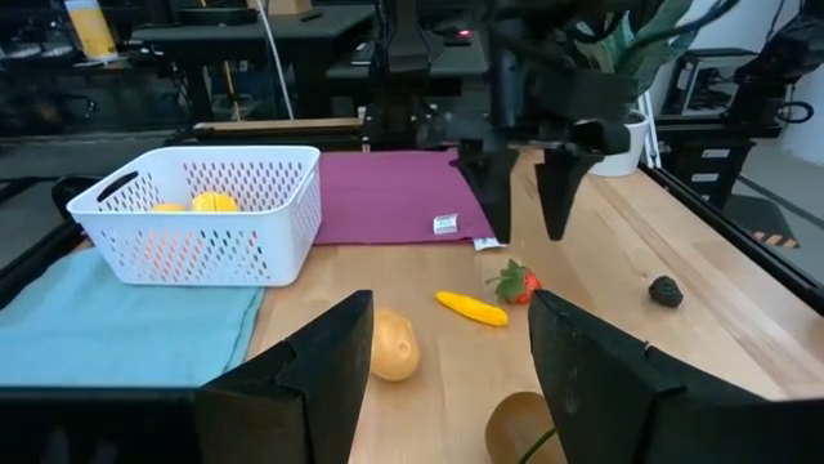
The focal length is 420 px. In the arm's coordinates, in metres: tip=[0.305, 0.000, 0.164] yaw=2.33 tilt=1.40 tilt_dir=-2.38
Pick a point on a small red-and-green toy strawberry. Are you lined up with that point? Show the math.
Small red-and-green toy strawberry: at (519, 282)
Spot straight below the gripper: below the picture
Gap right in the picture ≈ 0.072 m
Gap up in the picture ≈ 0.196 m
Picture right, in the arm's axes = (cos(yaw), sin(yaw)) = (cos(2.33), sin(2.33)) = (-0.688, 0.725)
Picture up, in the arm's axes = (-sin(yaw), cos(yaw)) = (-0.725, -0.688)
Move = gap right * picture right + gap up * picture up = 0.072 * (-0.688, 0.725) + 0.196 * (-0.725, -0.688) = (-0.192, -0.083) m
Target = tip + move = (0.305, 0.000) + (-0.192, -0.083) = (0.113, -0.083) m
Distance to move = sqrt((-0.192)^2 + (-0.083)^2) = 0.209 m
Lined up (within 0.02 m)? 0.209 >= 0.02, so no
